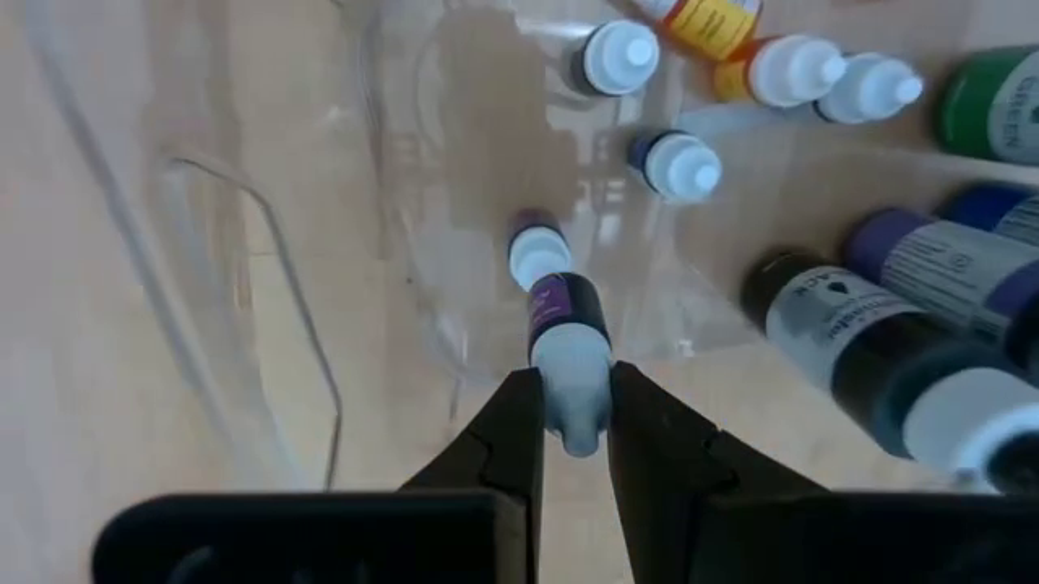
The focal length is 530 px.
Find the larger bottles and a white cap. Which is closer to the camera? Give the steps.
Larger bottles: at (844, 331), depth ≈ 14.4 cm
White cap: at (539, 255), depth ≈ 16.4 cm
Comparison: 14.4 < 16.4
Closer: larger bottles
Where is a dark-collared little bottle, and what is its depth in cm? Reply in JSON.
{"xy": [681, 163], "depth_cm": 13.9}
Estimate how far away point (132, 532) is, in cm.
3.5
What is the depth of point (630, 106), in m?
0.17
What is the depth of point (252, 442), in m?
0.21
